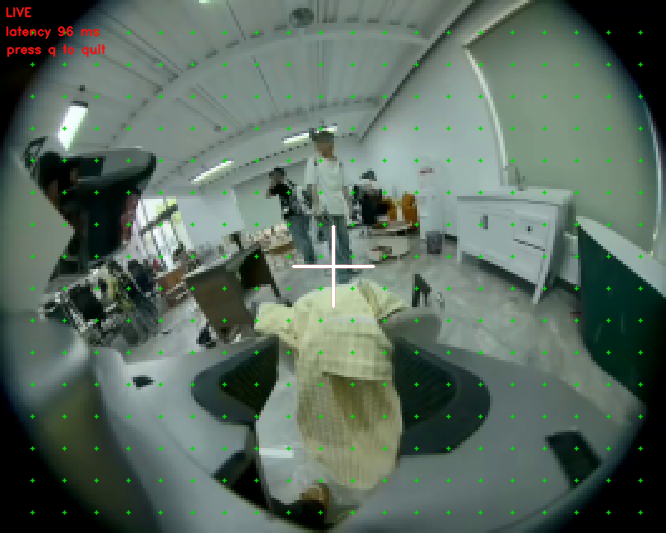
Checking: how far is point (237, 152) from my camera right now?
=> 3.00 meters.
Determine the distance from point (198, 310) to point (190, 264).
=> 2.95 meters.
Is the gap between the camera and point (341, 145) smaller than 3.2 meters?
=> No.
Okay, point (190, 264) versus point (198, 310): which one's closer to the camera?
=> Point (198, 310).
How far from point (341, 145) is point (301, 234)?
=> 3.56 meters.
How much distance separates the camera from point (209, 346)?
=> 1.21 meters.
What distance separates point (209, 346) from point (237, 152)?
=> 4.10 meters.
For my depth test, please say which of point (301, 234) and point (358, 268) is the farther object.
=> Point (301, 234).
